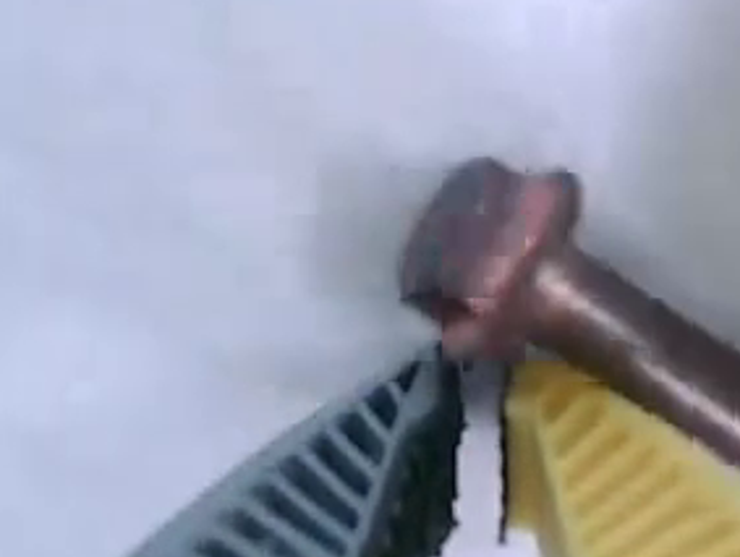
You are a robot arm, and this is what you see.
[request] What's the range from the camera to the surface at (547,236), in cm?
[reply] approximately 12.2 centimetres
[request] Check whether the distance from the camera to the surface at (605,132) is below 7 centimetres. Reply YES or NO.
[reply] NO
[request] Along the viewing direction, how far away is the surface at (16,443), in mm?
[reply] approximately 156 millimetres
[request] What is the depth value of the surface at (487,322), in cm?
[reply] approximately 12.1 centimetres
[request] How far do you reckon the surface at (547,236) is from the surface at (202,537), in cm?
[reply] approximately 4.6 centimetres
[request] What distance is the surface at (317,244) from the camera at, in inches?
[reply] approximately 5.6 inches
